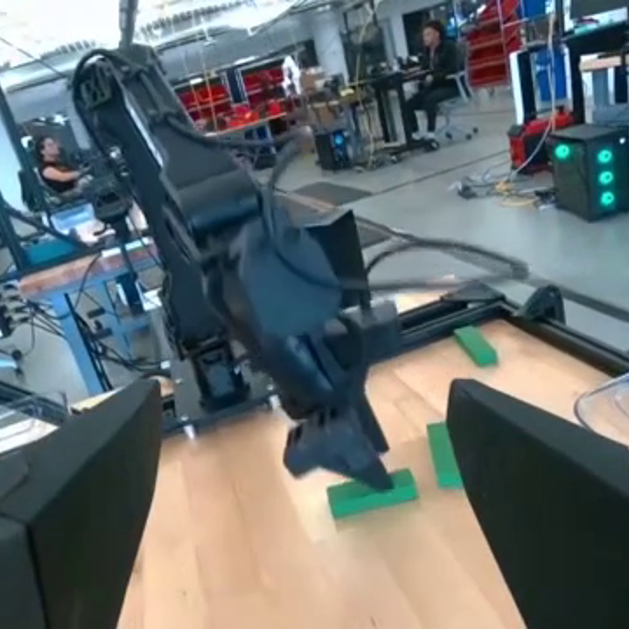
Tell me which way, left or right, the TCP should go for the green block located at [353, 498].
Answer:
right
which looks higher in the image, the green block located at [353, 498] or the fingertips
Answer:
the fingertips
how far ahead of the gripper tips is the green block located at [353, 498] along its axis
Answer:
29.4cm
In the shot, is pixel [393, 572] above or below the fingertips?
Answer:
below
